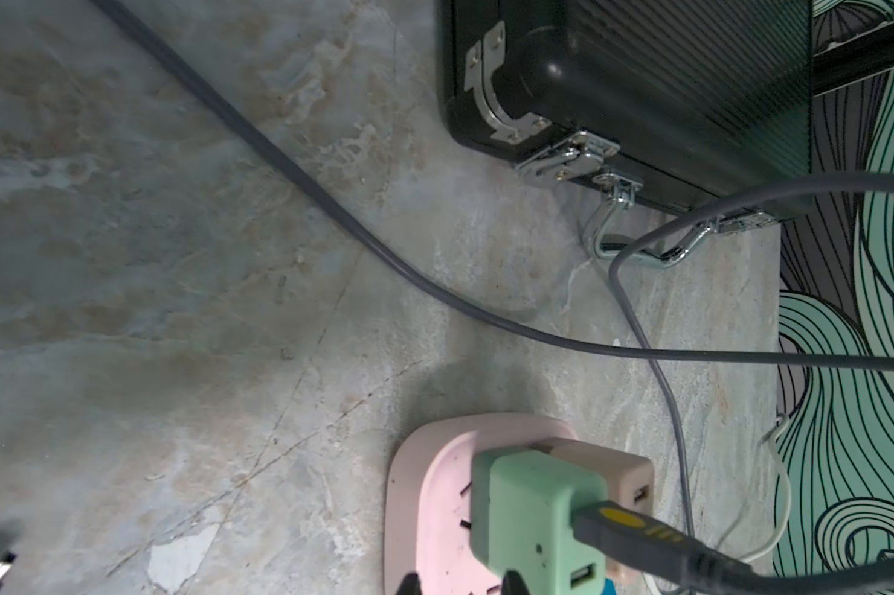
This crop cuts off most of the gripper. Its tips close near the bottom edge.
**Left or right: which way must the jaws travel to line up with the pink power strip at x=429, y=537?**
left

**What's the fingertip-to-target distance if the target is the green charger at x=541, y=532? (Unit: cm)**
around 4.2 centimetres

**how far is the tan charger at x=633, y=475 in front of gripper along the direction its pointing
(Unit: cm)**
around 4.9 centimetres

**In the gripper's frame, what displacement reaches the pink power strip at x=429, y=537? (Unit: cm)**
left: 1.2 centimetres, down: 3.6 centimetres, forward: 4.4 centimetres

